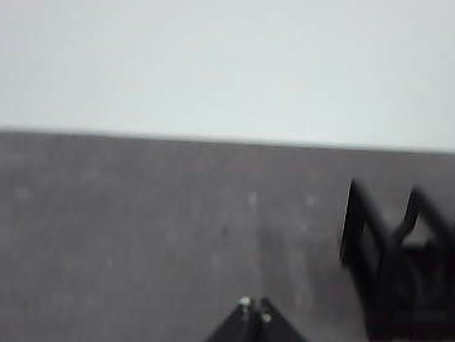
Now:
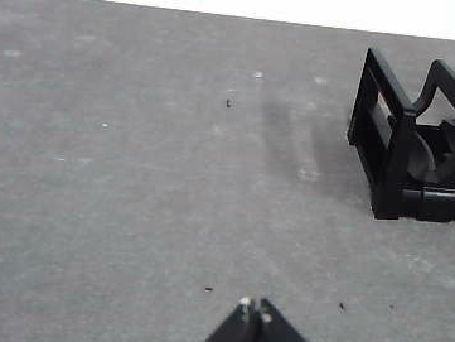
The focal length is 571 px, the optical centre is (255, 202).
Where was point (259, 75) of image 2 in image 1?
[253, 200]
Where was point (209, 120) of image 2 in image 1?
[208, 250]
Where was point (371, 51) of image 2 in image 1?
[354, 181]
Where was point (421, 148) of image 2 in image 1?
[408, 272]
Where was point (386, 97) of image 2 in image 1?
[371, 225]
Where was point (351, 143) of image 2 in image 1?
[343, 264]
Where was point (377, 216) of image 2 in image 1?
[371, 340]
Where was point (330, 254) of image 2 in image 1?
out of view
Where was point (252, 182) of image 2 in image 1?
hidden
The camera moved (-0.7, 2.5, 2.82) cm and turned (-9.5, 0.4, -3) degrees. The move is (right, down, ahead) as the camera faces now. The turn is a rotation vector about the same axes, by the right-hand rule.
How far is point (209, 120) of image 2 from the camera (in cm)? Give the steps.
In image 1: (208, 250)
Lens distortion: small
Corrected for the turn = (208, 250) rotated by (9.5, -0.4, 3) degrees = (204, 153)
Shift in y = 153 - 120 = 33 px
Pixels from centre = 153 - 202 = -49 px
Depth = (focal length * move down - pixels from centre * move ahead) / shift = (571 * 2.5 - (-49) * 2.82) / 33 = (1427.5 - (-138.18)) / 33 = 1565.68 / 33 = 47.4 cm
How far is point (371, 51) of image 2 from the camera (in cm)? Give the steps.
In image 1: (354, 181)
Lens distortion: small
Corrected for the turn = (354, 181) rotated by (9.5, -0.4, 3) degrees = (355, 90)
Shift in y = 90 - 51 = 39 px
Pixels from centre = 90 - 202 = -112 px
Depth = (focal length * move down - pixels from centre * move ahead) / shift = (571 * 2.5 - (-112) * 2.82) / 39 = (1427.5 - (-315.84)) / 39 = 1743.34 / 39 = 44.7 cm
